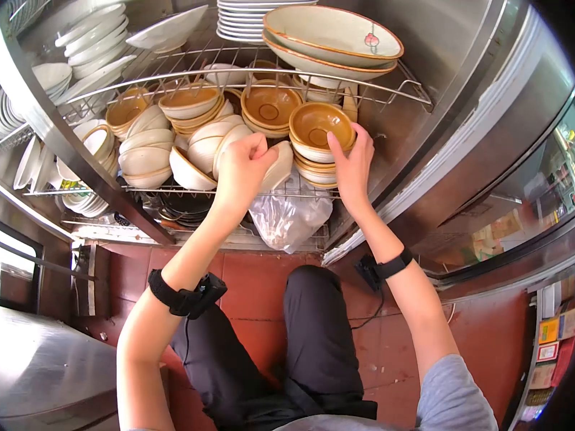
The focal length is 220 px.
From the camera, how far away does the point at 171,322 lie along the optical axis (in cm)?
20.9

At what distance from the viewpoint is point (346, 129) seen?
40.6 cm

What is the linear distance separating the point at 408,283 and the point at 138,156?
520 millimetres

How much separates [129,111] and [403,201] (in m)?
0.63

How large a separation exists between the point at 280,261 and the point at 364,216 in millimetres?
521

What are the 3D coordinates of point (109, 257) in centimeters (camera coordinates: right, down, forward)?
(-74.7, 18.2, 70.2)

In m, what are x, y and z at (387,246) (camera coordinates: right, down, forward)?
(0.153, 0.046, 0.309)

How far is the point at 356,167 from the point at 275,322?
0.61m

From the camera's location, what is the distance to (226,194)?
0.23 metres

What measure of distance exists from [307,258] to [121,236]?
73.8cm

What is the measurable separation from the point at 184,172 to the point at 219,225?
8.85 inches

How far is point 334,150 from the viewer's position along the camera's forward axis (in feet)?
1.08

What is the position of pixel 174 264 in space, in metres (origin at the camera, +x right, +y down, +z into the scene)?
(-0.119, 0.053, 0.209)

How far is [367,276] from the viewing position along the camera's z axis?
0.34 metres

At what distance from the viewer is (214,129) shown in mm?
383

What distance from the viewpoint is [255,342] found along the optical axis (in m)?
0.69

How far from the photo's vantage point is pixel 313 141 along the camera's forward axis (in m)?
0.43

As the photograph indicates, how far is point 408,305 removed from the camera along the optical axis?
27.5 centimetres
